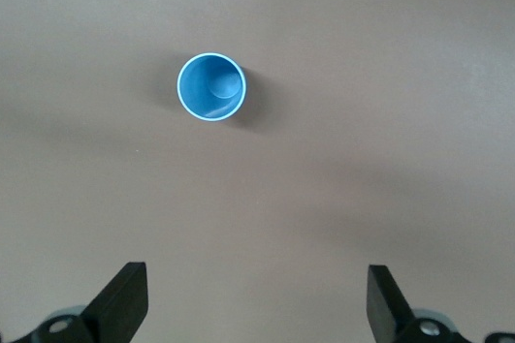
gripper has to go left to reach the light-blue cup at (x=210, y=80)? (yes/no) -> Yes
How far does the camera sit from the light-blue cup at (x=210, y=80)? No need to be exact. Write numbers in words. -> Fifty-three centimetres
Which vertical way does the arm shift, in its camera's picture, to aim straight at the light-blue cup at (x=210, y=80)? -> Up
